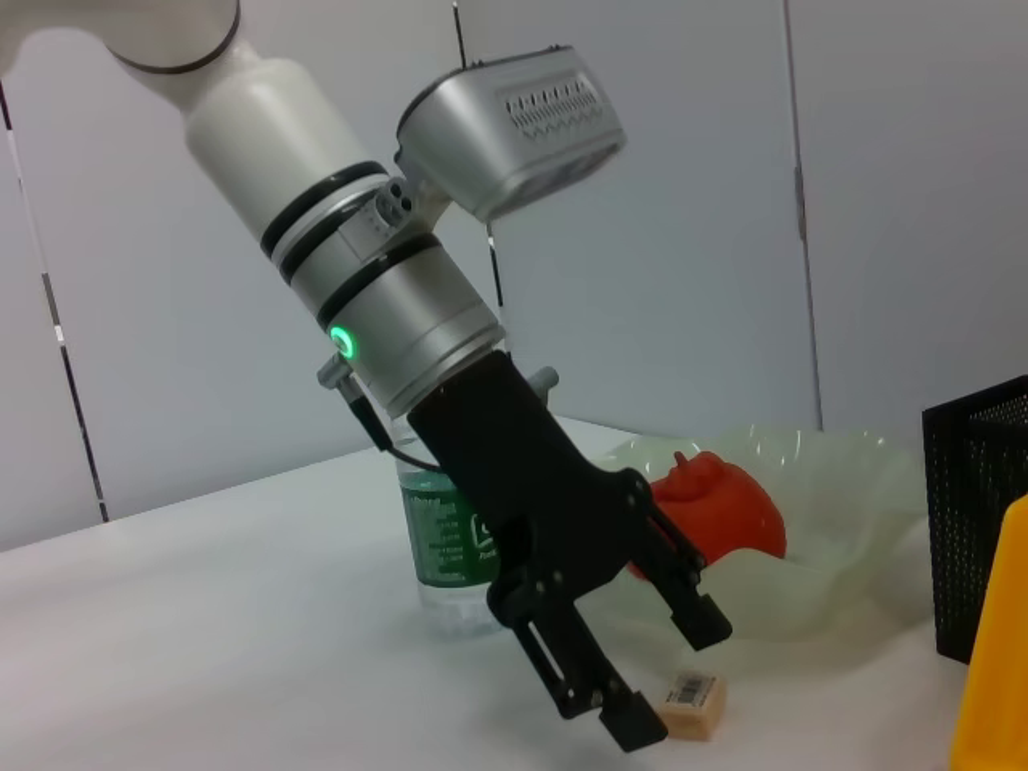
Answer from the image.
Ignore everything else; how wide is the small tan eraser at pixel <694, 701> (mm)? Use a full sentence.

The real-world width of the small tan eraser at pixel <694, 701> is close to 26 millimetres.

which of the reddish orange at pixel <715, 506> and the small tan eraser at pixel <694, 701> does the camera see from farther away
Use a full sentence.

Between the reddish orange at pixel <715, 506> and the small tan eraser at pixel <694, 701>, the more distant from the lens is the reddish orange.

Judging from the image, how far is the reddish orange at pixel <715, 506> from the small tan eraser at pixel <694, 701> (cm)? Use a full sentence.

As the crow flies, the reddish orange at pixel <715, 506> to the small tan eraser at pixel <694, 701> is 12.8 centimetres.

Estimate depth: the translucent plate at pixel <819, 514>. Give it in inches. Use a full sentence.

Relative to the camera, the translucent plate at pixel <819, 514> sits at a depth of 21.9 inches.

